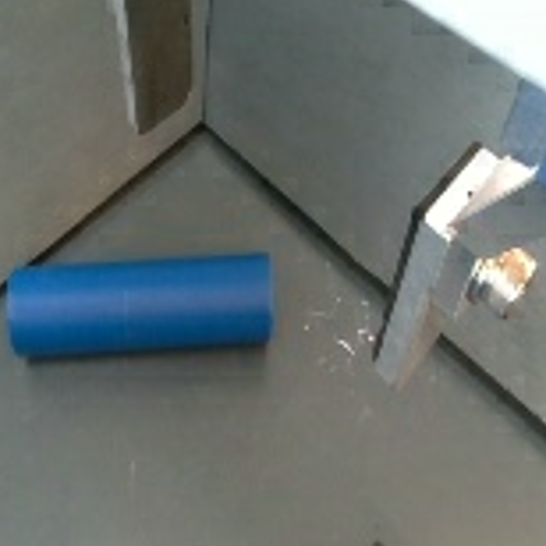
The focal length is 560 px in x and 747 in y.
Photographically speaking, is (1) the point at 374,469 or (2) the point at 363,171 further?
(2) the point at 363,171

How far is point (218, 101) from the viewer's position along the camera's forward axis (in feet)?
1.41

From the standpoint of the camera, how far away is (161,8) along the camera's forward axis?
0.521 ft

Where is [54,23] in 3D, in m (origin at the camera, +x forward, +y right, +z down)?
(0.363, -0.144, -0.124)

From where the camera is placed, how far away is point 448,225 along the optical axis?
115 mm

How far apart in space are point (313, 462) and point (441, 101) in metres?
0.18

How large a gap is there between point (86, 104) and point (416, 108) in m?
0.22

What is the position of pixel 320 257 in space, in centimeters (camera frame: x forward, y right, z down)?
(38.2, 3.2, -0.8)

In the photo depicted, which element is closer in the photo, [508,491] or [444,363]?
[508,491]

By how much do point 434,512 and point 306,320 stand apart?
0.11m

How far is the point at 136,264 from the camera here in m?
0.32

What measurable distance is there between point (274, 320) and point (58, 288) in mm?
132

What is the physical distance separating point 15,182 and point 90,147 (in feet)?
0.18

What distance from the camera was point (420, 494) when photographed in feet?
0.99

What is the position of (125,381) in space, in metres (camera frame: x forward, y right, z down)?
(0.323, -0.088, 0.048)

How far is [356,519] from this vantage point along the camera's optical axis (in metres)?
0.29

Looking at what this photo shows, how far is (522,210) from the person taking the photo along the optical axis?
10.4cm

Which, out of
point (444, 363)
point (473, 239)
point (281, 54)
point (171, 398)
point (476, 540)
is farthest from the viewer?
point (281, 54)

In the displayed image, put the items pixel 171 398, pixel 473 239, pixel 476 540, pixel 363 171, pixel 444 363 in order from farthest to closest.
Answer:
1. pixel 363 171
2. pixel 444 363
3. pixel 171 398
4. pixel 476 540
5. pixel 473 239

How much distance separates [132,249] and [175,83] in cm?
21.3

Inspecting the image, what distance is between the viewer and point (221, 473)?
299 millimetres

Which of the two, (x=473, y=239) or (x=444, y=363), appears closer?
(x=473, y=239)

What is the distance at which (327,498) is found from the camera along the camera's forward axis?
0.971 ft
